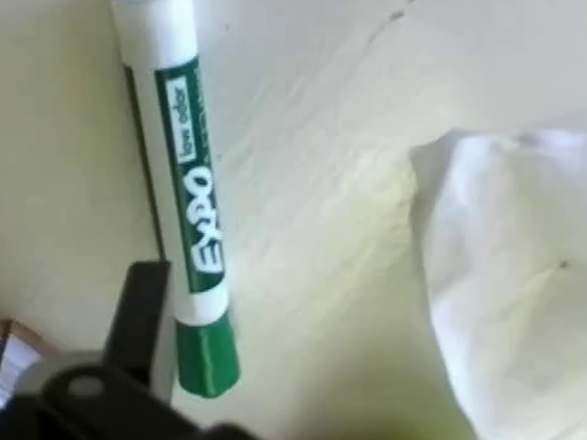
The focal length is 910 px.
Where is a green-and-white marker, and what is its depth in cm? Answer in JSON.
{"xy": [153, 8], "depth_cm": 20.1}
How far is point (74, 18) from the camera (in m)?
0.223
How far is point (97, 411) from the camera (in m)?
0.110
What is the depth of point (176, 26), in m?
0.204
